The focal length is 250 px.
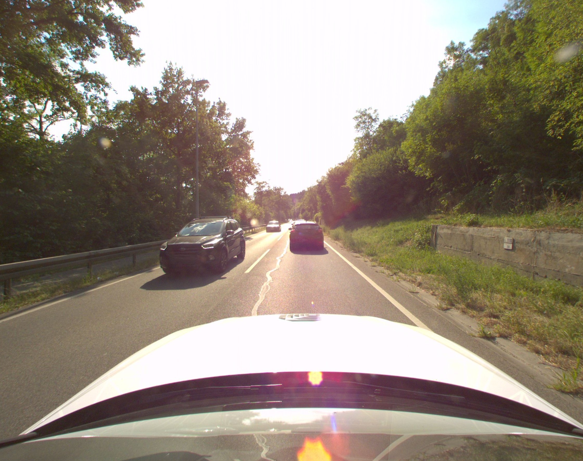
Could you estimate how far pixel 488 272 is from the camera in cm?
582

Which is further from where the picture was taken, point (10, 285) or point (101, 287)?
point (10, 285)

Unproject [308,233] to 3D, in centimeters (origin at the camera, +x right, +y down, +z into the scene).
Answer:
(87, 13, 1263)

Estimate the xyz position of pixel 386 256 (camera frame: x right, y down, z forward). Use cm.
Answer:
(341, 90, 902)

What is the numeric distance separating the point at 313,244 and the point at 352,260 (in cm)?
342

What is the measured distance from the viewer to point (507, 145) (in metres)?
8.64

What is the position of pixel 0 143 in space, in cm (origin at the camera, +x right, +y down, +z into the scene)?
(-869, -258, 761)

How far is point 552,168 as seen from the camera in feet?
28.1

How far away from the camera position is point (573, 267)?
14.2 ft

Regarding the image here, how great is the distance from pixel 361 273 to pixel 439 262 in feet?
6.37

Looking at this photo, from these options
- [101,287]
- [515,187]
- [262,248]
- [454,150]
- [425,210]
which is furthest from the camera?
[425,210]

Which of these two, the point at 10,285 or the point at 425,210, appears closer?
the point at 10,285

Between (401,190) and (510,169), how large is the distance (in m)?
10.3

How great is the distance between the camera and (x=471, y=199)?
34.8 feet

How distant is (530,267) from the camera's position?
16.8 feet

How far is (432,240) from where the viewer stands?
29.5 ft

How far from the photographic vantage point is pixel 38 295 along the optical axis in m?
5.68

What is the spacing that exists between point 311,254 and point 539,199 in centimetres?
769

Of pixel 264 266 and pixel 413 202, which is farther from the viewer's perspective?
pixel 413 202

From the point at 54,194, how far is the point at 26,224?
1481 mm

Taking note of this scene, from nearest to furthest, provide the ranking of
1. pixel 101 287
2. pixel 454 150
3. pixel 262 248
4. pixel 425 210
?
pixel 101 287
pixel 454 150
pixel 262 248
pixel 425 210

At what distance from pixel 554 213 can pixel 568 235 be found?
2.78 metres

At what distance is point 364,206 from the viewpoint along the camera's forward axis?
84.7 feet
